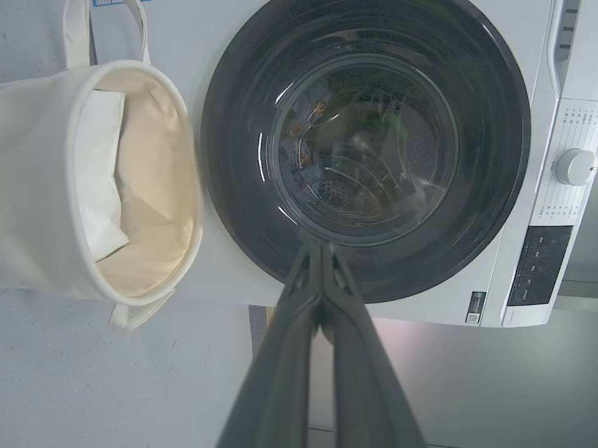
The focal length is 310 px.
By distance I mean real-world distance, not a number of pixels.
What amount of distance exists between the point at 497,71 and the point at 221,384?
1328 mm

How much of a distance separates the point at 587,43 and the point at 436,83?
8.13 inches

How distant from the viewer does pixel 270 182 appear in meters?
0.519

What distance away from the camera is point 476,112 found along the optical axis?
1.313 feet

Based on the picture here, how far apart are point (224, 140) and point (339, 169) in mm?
189

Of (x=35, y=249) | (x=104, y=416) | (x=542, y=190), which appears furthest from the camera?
(x=104, y=416)

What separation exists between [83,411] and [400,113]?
2.605ft

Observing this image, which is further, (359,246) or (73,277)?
(359,246)

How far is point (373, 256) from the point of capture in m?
0.504

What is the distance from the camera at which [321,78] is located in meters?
0.468

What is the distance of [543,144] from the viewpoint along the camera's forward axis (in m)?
0.412

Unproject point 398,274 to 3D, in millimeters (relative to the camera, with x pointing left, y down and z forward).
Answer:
(-165, 85, 499)

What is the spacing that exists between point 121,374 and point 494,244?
0.808 m

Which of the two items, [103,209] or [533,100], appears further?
[103,209]

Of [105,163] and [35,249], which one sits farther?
[105,163]

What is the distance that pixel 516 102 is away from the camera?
371mm

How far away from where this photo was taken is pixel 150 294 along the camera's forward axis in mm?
416

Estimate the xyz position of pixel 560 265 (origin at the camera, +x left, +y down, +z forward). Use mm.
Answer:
(-449, 73, 479)

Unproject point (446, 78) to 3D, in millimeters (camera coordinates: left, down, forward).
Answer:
(-209, -208, 410)

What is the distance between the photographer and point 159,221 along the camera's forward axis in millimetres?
545

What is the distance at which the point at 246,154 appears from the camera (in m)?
0.494

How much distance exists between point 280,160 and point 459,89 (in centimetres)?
29.3

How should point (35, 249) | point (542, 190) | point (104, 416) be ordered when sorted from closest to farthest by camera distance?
point (35, 249)
point (542, 190)
point (104, 416)
